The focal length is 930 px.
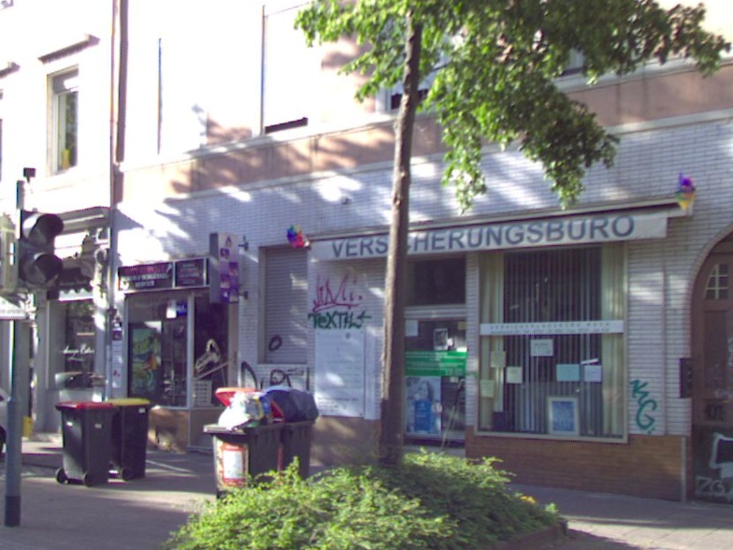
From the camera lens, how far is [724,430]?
11.8 m

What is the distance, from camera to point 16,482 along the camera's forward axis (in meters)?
12.3

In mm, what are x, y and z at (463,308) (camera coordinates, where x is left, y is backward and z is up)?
(-1577, -16303, -566)

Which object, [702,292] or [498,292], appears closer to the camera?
[702,292]

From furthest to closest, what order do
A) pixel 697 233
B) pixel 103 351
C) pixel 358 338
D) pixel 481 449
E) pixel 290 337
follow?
pixel 103 351 → pixel 290 337 → pixel 358 338 → pixel 481 449 → pixel 697 233

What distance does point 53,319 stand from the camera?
18953 mm

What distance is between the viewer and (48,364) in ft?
61.5

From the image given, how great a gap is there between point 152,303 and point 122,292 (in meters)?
0.99

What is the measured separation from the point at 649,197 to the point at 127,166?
939 cm

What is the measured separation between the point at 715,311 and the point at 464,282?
5062 millimetres

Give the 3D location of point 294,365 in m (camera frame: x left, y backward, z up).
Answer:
(1.18, -15.05, -1.42)

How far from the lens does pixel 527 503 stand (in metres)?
8.60

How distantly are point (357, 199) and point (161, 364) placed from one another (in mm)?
4990

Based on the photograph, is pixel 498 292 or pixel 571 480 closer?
pixel 571 480

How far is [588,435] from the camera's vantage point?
12582 mm

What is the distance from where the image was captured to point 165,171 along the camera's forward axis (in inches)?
660

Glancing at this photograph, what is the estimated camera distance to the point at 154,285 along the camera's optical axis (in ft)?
53.9

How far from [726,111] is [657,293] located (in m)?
2.16

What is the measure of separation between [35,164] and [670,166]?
41.2 ft

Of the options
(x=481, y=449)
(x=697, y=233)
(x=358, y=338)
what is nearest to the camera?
(x=697, y=233)

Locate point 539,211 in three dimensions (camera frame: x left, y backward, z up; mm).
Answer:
(-2204, -12845, 782)

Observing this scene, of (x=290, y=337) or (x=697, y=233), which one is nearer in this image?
(x=697, y=233)

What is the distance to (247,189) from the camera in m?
15.6
